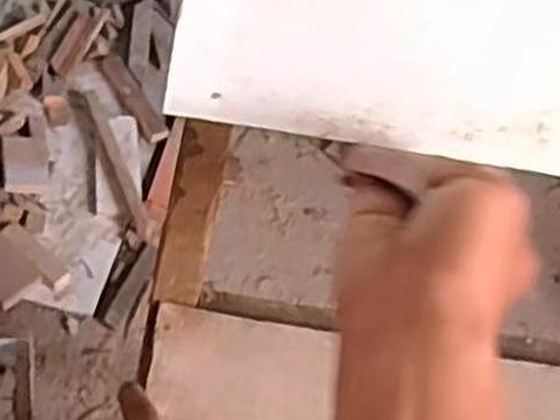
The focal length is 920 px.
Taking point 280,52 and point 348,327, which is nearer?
point 348,327

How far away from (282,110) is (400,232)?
10.1 centimetres

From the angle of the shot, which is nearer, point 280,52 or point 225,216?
point 280,52

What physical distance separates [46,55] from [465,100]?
0.962 m

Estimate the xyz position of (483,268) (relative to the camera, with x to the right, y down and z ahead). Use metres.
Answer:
(0.075, 0.021, 0.366)

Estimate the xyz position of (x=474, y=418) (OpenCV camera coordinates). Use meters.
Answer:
(0.067, 0.072, 0.346)

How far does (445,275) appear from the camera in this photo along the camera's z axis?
1.183 ft

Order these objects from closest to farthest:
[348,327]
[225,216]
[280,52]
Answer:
[348,327] → [280,52] → [225,216]

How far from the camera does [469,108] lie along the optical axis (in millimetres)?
449

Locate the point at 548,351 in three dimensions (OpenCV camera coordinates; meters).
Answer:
(0.169, 0.088, 0.632)

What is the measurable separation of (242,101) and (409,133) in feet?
0.272

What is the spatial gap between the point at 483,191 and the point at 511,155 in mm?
93

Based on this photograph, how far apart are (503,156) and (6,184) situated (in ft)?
2.592

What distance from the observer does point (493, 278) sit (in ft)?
1.207

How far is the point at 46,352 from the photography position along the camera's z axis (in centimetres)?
101.6

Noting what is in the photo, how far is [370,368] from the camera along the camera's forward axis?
0.354m

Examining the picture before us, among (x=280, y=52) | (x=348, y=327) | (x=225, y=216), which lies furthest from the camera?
(x=225, y=216)

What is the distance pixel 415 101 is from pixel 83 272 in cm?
71.4

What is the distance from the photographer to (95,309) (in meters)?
1.063

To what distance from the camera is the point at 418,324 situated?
35.4 cm

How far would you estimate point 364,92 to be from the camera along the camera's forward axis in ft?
1.462

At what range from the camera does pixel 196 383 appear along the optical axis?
0.551m
